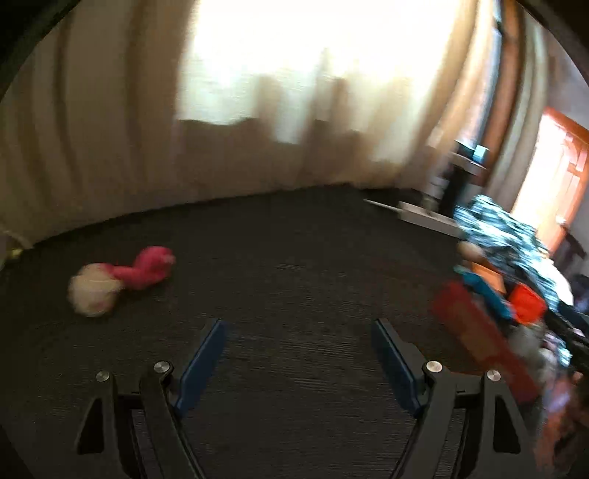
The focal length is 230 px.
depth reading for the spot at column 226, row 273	28 centimetres.
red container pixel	column 475, row 343
